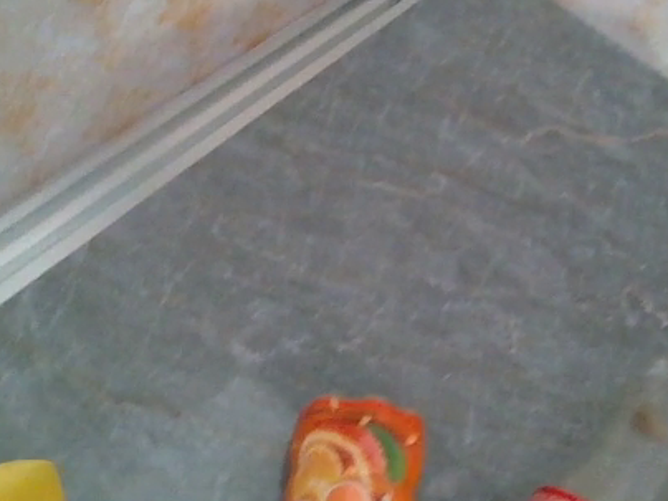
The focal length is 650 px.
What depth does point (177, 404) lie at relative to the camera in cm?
34.8

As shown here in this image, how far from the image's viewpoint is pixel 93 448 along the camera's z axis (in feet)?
1.086

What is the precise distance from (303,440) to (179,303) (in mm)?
118

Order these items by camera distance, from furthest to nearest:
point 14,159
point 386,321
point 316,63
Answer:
point 316,63, point 14,159, point 386,321

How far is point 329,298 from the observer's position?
389 millimetres

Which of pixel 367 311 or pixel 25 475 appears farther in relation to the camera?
pixel 367 311

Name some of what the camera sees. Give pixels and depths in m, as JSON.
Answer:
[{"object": "metal frame rail", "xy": [133, 186], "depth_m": 0.409}]

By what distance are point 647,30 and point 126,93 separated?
419mm

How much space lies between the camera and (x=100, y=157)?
434mm

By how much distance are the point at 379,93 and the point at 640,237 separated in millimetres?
214

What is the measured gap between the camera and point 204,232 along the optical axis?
0.399 m

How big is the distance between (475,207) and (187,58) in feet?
0.782

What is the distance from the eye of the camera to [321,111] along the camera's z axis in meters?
0.459

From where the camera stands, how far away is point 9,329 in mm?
354

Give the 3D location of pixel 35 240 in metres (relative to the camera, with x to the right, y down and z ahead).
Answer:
(-0.173, -0.006, 0.388)

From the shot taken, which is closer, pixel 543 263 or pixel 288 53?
pixel 543 263

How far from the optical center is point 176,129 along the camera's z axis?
1.459 ft

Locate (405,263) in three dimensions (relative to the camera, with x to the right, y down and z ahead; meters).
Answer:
(0.046, 0.008, 0.409)
